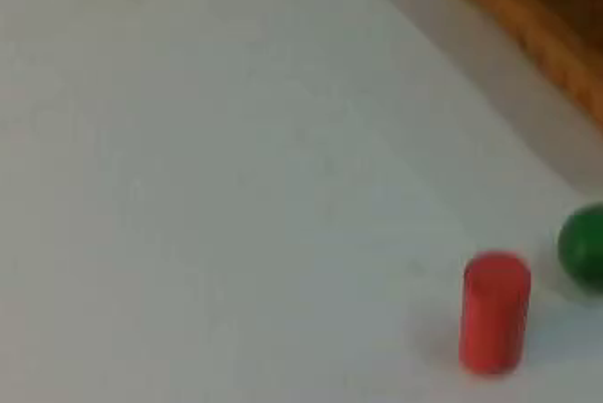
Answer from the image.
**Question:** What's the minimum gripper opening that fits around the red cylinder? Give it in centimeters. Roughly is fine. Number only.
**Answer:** 3

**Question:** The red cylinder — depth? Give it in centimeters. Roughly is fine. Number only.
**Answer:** 47

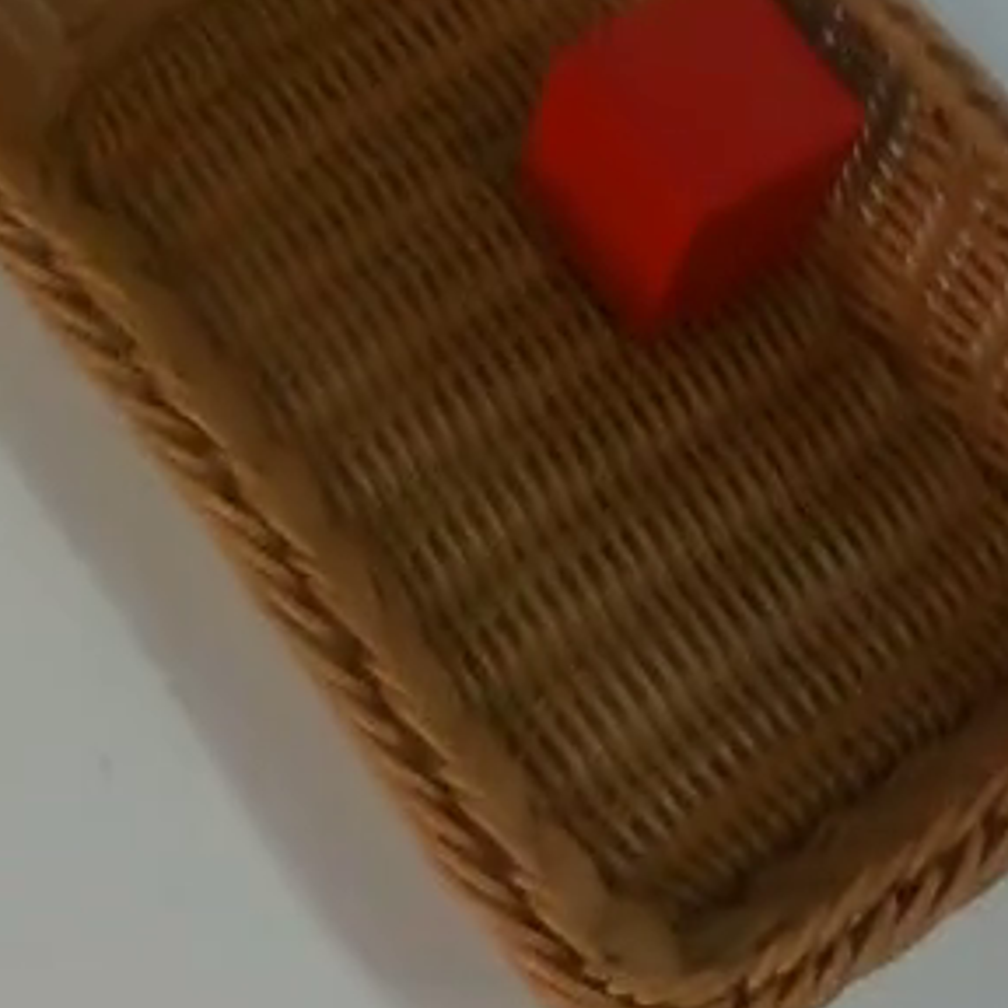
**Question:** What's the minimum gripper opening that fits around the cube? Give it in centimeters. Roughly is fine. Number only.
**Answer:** 7

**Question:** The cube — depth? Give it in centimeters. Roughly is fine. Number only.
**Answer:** 44

